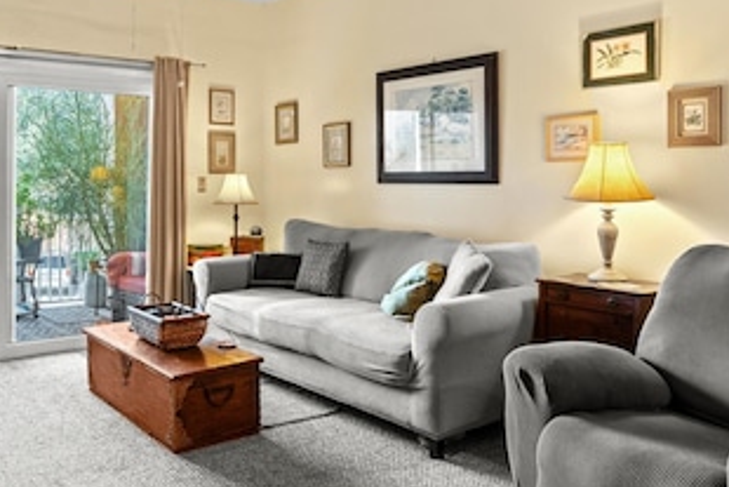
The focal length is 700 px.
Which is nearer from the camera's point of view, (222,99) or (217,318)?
(217,318)

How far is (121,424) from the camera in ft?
11.1

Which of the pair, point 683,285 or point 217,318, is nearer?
point 683,285

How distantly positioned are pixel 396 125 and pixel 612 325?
2.02 metres

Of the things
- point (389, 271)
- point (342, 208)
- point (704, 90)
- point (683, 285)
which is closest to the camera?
point (683, 285)

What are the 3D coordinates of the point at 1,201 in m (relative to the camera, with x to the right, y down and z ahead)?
(-2.44, -0.27, 4.34)

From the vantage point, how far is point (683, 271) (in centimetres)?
281

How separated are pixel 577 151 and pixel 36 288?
3527 millimetres

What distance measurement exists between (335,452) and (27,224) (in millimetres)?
2723

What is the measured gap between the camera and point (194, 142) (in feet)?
17.4

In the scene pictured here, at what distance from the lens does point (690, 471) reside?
2048 millimetres

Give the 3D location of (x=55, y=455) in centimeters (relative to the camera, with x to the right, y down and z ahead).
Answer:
(-136, 92, 296)

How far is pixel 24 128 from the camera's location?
443 cm

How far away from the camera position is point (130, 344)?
3.40m

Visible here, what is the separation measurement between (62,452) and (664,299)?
2510 millimetres

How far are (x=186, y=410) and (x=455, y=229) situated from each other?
2092 mm

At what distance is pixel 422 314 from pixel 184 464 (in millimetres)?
1202

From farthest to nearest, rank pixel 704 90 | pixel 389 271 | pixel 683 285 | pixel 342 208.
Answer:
pixel 342 208 → pixel 389 271 → pixel 704 90 → pixel 683 285

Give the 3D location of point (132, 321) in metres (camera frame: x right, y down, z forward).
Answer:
(-1.20, 0.40, 3.49)

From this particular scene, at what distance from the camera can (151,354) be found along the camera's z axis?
326cm

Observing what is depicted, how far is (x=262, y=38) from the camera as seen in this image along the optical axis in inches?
223

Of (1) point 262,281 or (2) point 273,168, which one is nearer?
(1) point 262,281

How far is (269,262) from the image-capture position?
4.76m
